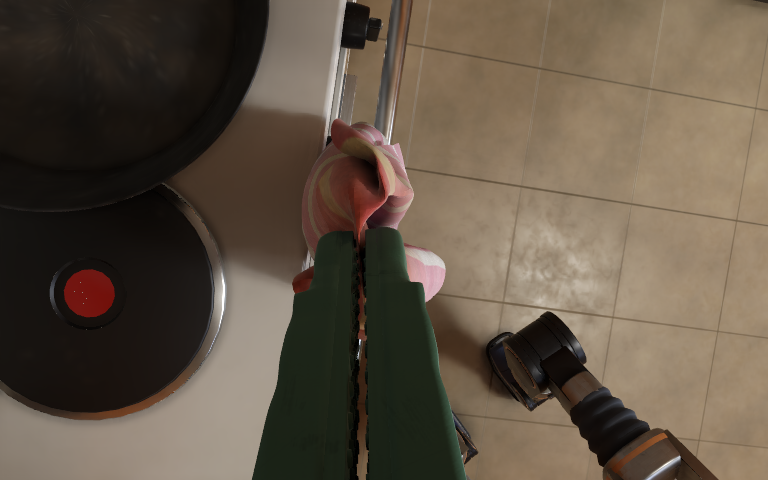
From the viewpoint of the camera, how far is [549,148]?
136.6cm

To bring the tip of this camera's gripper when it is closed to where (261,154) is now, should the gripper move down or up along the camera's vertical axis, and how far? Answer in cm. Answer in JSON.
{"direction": "up", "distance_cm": 7.0}

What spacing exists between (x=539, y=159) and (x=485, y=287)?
36.0 centimetres

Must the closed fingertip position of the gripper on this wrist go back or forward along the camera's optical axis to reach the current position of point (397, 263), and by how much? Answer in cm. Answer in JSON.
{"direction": "back", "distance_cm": 2.7}

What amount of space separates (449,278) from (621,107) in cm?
63.6

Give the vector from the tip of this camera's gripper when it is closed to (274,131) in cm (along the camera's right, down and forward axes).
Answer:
(-7.7, -8.7, 23.6)

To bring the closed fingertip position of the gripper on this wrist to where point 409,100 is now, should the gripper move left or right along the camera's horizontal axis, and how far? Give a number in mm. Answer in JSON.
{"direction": "right", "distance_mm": 71}

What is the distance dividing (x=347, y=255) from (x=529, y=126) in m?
1.304

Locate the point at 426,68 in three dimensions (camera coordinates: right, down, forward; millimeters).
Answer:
(107, -430, 1323)

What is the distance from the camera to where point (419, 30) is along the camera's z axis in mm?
1317

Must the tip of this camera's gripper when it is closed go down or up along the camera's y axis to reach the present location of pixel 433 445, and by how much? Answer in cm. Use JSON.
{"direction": "down", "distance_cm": 2.8}

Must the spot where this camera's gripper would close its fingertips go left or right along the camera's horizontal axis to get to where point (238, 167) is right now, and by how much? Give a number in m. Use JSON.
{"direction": "left", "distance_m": 0.104}

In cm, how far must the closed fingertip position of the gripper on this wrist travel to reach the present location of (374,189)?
2.1

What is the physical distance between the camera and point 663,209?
1407mm

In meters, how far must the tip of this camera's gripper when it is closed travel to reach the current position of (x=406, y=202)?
0.048

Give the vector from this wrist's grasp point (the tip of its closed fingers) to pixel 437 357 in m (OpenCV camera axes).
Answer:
(0.018, 0.019, -0.065)

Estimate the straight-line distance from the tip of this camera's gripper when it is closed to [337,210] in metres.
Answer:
0.020

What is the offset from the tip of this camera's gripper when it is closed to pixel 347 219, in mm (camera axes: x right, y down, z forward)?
(-5, -11, 13)

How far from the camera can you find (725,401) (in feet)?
4.768

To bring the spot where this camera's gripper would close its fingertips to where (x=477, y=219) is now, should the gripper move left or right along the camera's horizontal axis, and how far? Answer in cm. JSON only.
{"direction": "right", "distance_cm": 24.8}
